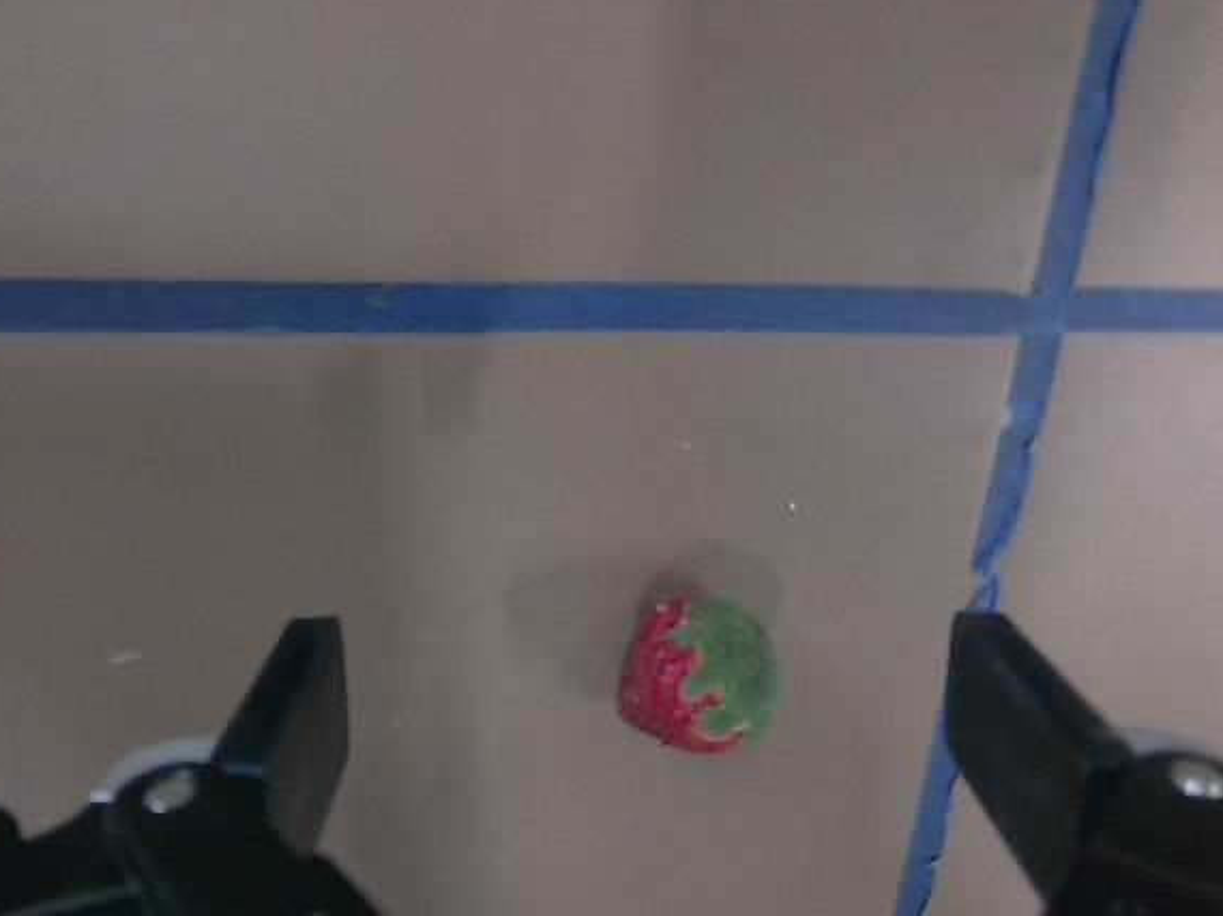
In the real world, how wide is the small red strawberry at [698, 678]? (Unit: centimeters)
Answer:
3.0 cm
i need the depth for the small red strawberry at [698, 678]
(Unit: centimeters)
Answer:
19.4 cm
